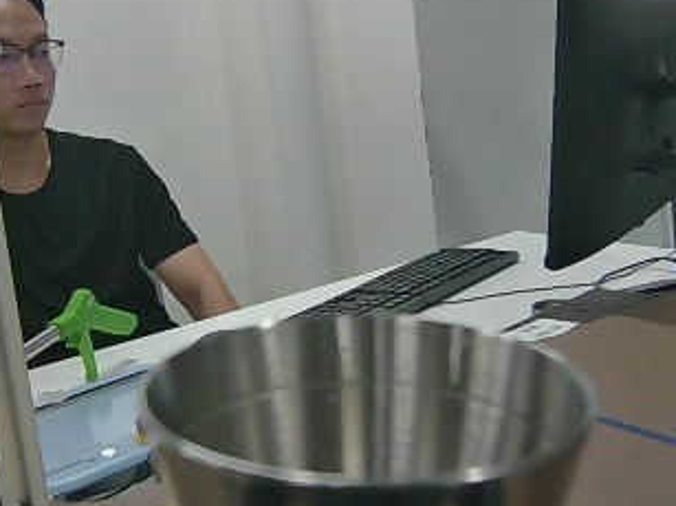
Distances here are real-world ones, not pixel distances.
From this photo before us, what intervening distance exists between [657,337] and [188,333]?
74.2 centimetres

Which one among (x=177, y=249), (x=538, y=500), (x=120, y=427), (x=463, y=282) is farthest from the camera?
(x=177, y=249)

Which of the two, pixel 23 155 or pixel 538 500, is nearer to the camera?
pixel 538 500

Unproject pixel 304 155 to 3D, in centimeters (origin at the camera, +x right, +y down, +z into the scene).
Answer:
(-9.1, -26.9, 279.6)

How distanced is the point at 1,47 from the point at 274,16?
1284 mm

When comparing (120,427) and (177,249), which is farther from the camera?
(177,249)

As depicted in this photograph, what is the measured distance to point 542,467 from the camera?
0.219 meters

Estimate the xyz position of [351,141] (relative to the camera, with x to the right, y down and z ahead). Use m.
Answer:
(0.035, -0.297, 2.721)

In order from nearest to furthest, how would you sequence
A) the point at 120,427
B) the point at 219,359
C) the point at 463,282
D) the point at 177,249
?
the point at 219,359, the point at 120,427, the point at 463,282, the point at 177,249

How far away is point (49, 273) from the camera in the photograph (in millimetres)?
1606

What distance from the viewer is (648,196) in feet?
4.114

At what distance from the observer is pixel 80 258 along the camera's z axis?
1.633 m

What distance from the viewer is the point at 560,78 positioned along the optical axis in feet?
3.318

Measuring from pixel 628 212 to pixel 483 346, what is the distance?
1.002 metres

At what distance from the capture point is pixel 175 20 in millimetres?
2836

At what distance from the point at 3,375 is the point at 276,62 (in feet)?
7.193

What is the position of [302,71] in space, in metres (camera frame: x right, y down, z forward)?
(-0.095, -0.493, 2.753)

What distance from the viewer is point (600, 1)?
1.044 m

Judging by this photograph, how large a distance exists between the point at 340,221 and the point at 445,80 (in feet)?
1.677

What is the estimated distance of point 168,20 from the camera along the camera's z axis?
111.11 inches

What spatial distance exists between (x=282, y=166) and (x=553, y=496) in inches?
102.34

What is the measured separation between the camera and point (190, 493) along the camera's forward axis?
226 millimetres

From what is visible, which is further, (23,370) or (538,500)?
(23,370)
